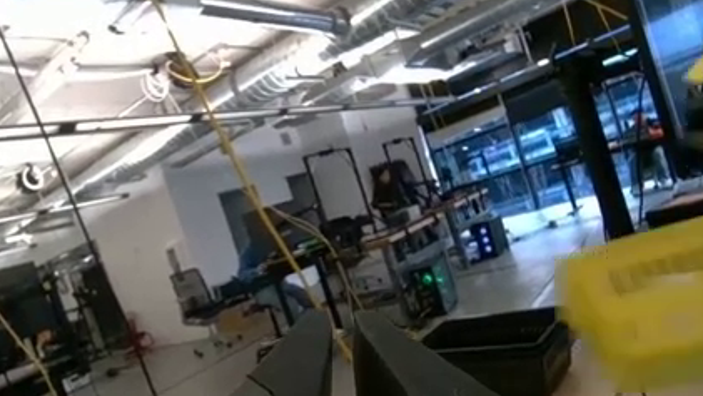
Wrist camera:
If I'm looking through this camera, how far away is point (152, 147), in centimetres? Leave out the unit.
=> 524.5
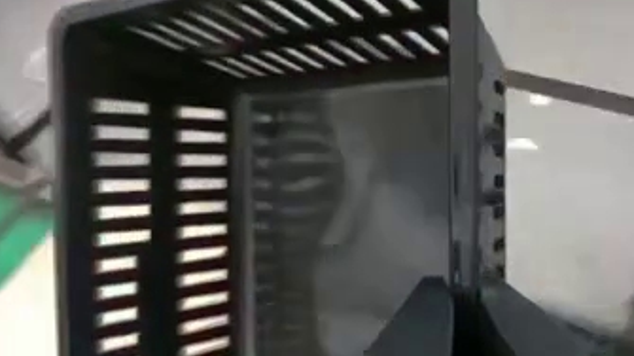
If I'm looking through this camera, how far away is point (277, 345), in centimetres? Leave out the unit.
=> 18.0
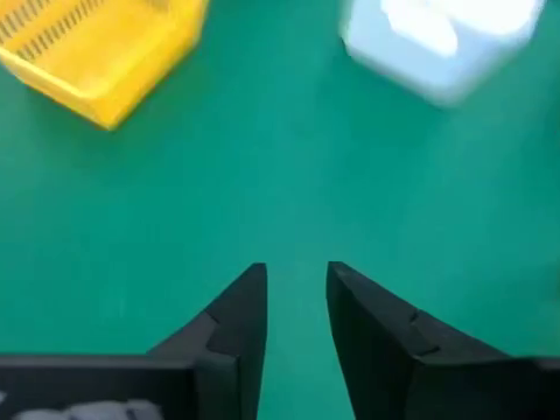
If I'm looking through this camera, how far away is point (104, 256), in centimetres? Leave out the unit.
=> 25.7
